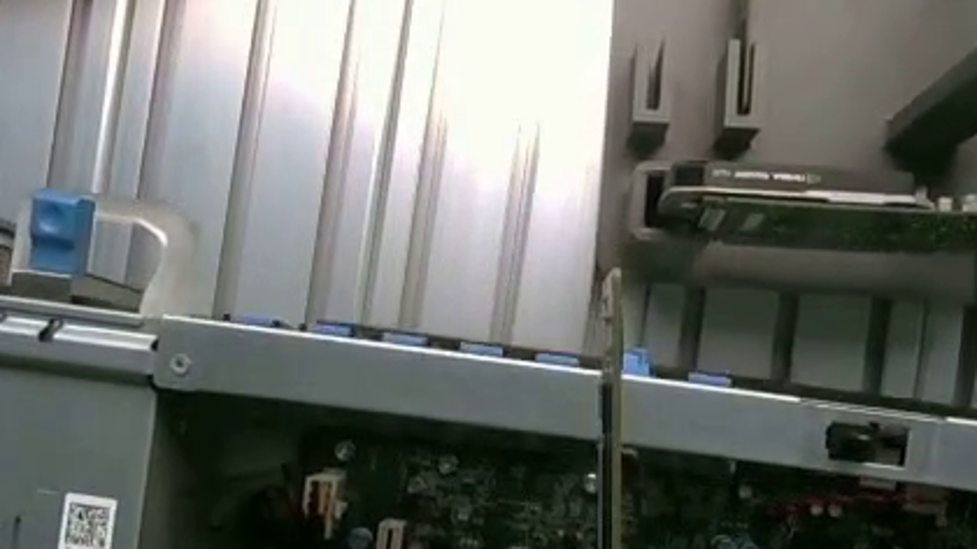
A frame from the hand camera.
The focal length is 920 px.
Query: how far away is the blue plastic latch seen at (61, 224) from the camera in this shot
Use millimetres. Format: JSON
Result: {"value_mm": 226}
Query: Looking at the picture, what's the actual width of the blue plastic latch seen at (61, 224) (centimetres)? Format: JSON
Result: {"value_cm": 1.4}
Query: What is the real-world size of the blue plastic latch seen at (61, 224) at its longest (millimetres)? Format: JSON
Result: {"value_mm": 20}
